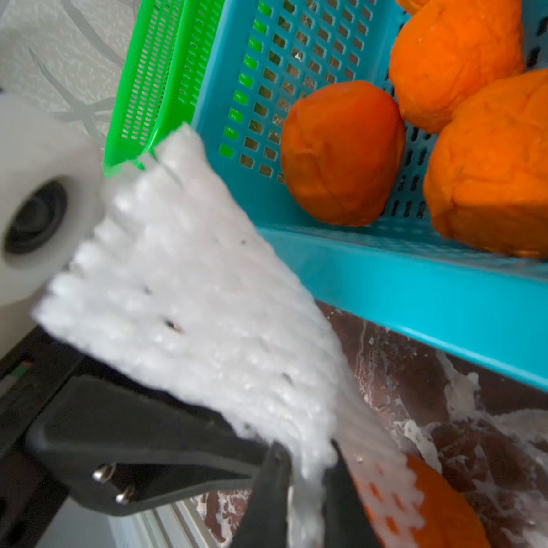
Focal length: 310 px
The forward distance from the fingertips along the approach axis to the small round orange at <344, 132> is 0.102 m.
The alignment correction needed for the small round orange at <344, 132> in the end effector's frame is 0.019 m right and 0.079 m up.
